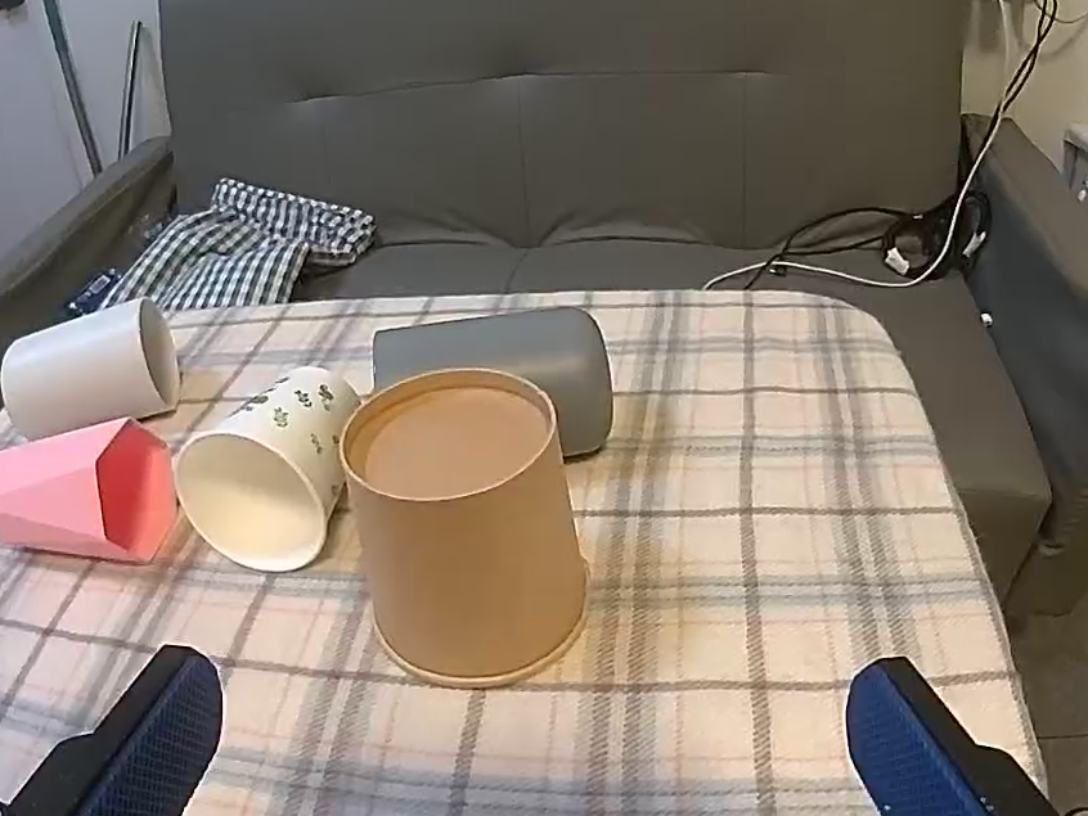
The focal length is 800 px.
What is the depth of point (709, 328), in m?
0.468
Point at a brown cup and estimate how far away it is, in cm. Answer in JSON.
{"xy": [466, 528], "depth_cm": 24.4}
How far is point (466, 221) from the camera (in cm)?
107.6
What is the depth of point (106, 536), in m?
0.316
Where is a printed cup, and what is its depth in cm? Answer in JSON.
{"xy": [266, 470], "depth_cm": 31.6}
